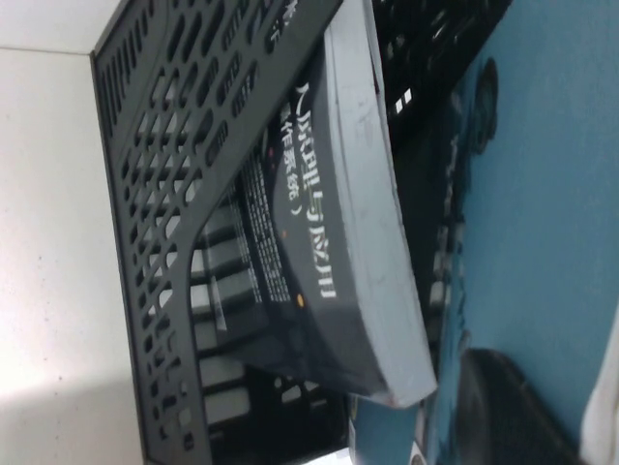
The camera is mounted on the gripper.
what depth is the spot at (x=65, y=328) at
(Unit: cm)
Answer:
35.4
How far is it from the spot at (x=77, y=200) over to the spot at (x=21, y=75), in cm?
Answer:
8.7
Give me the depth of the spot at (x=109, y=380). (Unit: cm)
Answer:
36.0
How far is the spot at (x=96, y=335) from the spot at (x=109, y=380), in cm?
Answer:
2.9
